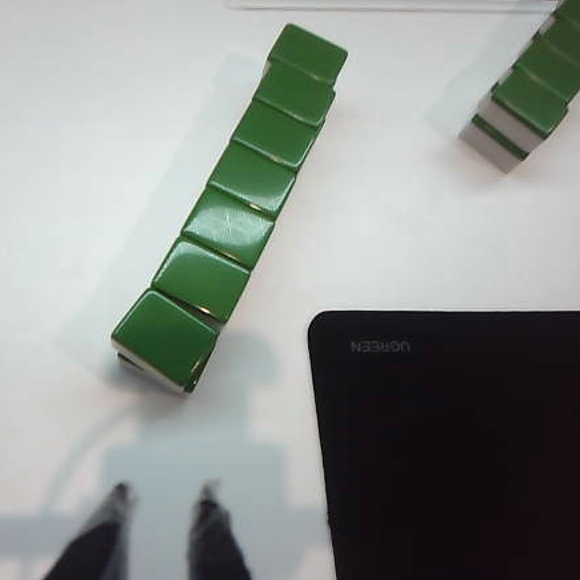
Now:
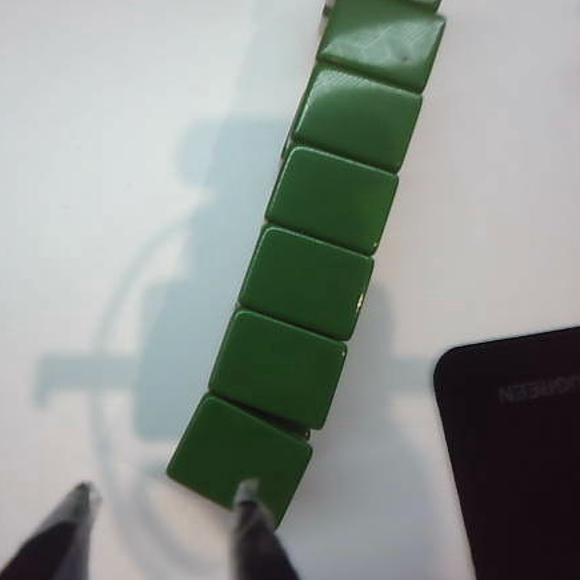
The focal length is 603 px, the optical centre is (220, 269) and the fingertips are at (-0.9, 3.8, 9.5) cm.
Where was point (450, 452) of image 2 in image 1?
[314, 384]
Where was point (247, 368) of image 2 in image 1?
[180, 275]
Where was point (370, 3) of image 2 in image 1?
[289, 74]
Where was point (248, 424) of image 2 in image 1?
[176, 313]
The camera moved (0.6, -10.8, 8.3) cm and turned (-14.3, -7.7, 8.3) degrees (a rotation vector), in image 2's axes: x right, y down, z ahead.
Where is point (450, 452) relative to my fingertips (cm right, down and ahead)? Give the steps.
Same point in image 1: (314, 384)
Lens distortion: small
With the camera's turn undone = (314, 384) rotated by (14.3, 7.7, -8.3) degrees = (403, 213)
Shift in y = 213 - 452 = -239 px
Pixels from centre = 213 - 269 = -56 px
Depth = (focal length * move down - pixels from centre * move ahead) / shift = (603 * (-10.8) - (-56) * 8.3) / (-239) = (-6512.4 - (-464.8)) / (-239) = -6047.6 / (-239) = 25.3 cm
Right of the camera: about 9.5 cm
Down from the camera: about 7.6 cm
Offset = (right, down, depth) - fingertips = (9.5, 7.6, 25.3) - (-0.9, 3.8, 9.5) = (10.4, 3.8, 15.8) cm
Between the fingers? no
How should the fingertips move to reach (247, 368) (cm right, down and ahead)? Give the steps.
Same point in image 1: (180, 275)
Lens distortion: small
With the camera's turn undone = (180, 275) rotated by (14.3, 7.7, -8.3) degrees = (251, 122)
Shift in y = 122 - 368 = -246 px
Pixels from centre = 122 - 269 = -147 px
Depth = (focal length * move down - pixels from centre * move ahead) / shift = (603 * (-10.8) - (-147) * 8.3) / (-246) = (-6512.4 - (-1220.1)) / (-246) = -5292.3 / (-246) = 21.5 cm
Right of the camera = (x - centre x) * depth / focal length = (247 - 220) * 21.5 / 603 = 1.0 cm
Down from the camera = (y - centre y) * depth / focal length = (368 - 269) * 21.5 / 603 = 3.5 cm
Offset = (right, down, depth) - fingertips = (1.0, 3.5, 21.5) - (-0.9, 3.8, 9.5) = (1.9, -0.3, 12.0) cm
Between the fingers? no
